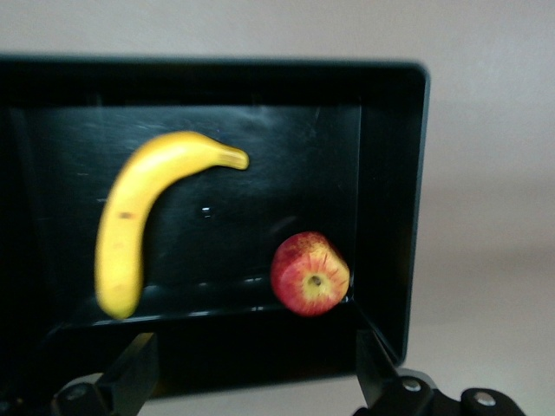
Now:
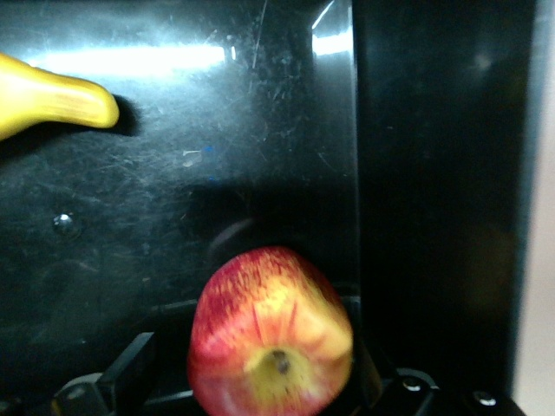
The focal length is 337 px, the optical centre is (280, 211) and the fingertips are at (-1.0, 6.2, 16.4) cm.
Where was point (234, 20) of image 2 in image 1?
[302, 117]
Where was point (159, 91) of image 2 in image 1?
[263, 151]
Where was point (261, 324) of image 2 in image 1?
[311, 262]
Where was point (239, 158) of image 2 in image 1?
[297, 185]
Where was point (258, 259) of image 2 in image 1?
[307, 236]
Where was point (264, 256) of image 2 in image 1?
[310, 234]
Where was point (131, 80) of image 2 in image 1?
[251, 145]
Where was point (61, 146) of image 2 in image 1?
[211, 174]
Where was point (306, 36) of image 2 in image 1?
[337, 126]
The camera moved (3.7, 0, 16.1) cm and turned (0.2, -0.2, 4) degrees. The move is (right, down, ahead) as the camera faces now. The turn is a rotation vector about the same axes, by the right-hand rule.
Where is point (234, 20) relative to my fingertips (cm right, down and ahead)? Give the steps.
In image 1: (302, 117)
Lens distortion: small
With the camera's turn undone = (302, 117) rotated by (-0.2, 0.2, -4) degrees = (297, 117)
Parallax in y = 117 - 20 = 97 px
Pixels from centre = 117 - 211 = -94 px
Depth = (focal length * move down - pixels from centre * move ahead) / parallax = (337 * 0 - (-94) * 16.1) / 97 = (0 - (-1513.4)) / 97 = 1513.4 / 97 = 15.6 cm
Right of the camera ~ -2.1 cm
Down from the camera ~ -9.0 cm
Offset = (right, down, depth) - fingertips = (-2.1, -9.0, 15.6) - (-1.0, 6.2, 16.4) = (-1.1, -15.2, -0.8) cm
Would closing now pinch that exact spot? no
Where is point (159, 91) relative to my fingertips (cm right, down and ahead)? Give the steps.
In image 1: (263, 151)
Lens distortion: small
With the camera's turn undone = (263, 151) rotated by (-0.2, 0.2, -4) degrees = (260, 154)
Parallax in x = 260 - 159 = 101 px
Pixels from centre = 260 - 280 = -20 px
Depth = (focal length * move right - pixels from centre * move ahead) / parallax = (337 * 3.7 - (-20) * 16.1) / 101 = (1246.9 - (-322)) / 101 = 1568.9 / 101 = 15.5 cm
Right of the camera = (x - centre x) * depth / focal length = (159 - 280) * 15.5 / 337 = -5.6 cm
Down from the camera = (y - centre y) * depth / focal length = (91 - 211) * 15.5 / 337 = -5.5 cm
Offset = (right, down, depth) - fingertips = (-5.6, -5.5, 15.5) - (-1.0, 6.2, 16.4) = (-4.6, -11.7, -0.9) cm
Would closing now pinch that exact spot? no
